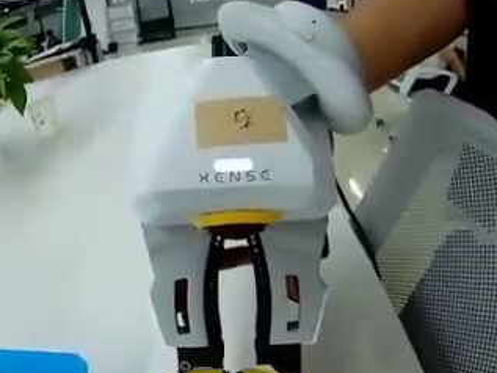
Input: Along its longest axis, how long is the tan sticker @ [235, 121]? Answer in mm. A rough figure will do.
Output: 26 mm
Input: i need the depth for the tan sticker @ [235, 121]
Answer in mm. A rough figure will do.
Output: 92 mm
